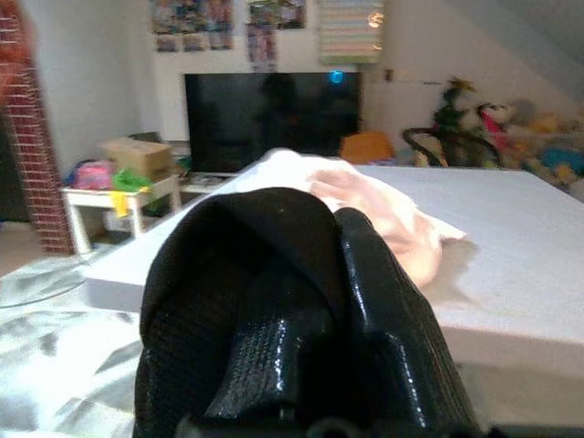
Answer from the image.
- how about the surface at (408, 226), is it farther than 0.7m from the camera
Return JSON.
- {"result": false}
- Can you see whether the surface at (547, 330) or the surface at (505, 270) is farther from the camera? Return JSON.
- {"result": "surface at (505, 270)"}
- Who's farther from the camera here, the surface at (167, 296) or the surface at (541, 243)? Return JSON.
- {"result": "surface at (541, 243)"}
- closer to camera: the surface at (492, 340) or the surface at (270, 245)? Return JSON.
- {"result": "surface at (270, 245)"}
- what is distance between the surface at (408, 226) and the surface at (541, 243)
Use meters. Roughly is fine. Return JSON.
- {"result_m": 0.27}
